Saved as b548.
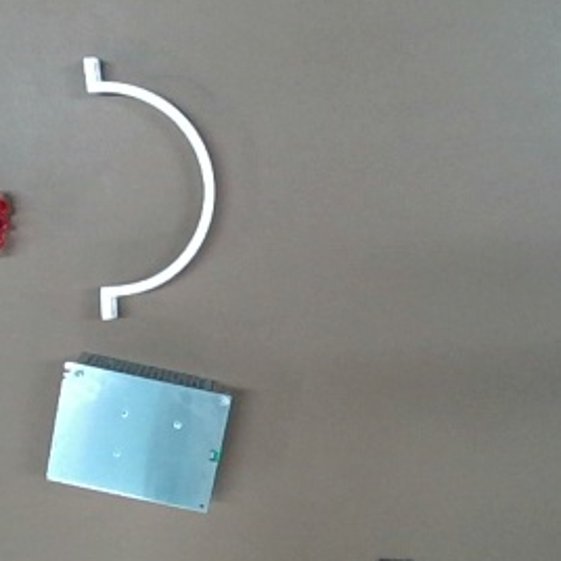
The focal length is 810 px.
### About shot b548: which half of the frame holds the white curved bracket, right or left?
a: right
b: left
b

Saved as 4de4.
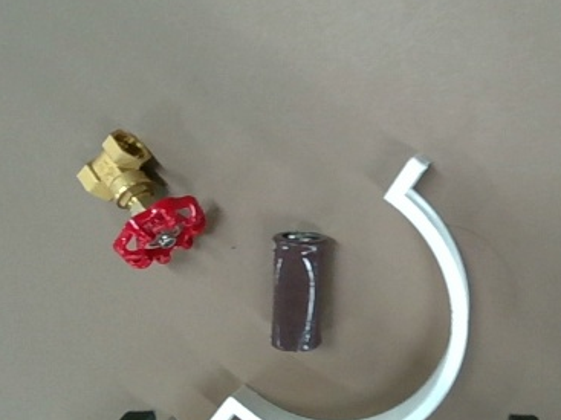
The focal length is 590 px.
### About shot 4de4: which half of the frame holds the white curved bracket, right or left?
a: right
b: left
a

